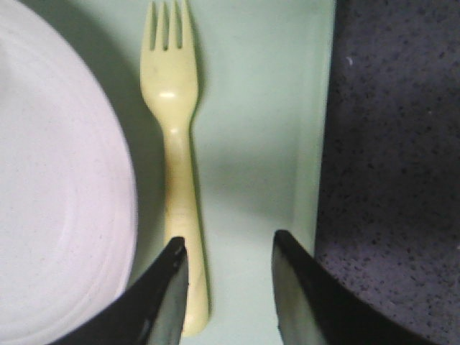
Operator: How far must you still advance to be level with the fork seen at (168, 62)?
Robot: 6.9 cm.
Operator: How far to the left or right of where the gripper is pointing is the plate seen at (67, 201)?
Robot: Left 8.3 cm.
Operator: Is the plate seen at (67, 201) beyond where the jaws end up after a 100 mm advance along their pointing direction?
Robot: No.
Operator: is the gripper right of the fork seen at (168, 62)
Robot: Yes.
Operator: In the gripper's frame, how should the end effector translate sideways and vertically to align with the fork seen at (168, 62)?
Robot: Left 3.0 cm / up 5.7 cm.
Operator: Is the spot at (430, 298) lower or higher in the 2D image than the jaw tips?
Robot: Lower.
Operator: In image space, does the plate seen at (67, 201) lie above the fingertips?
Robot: Yes.
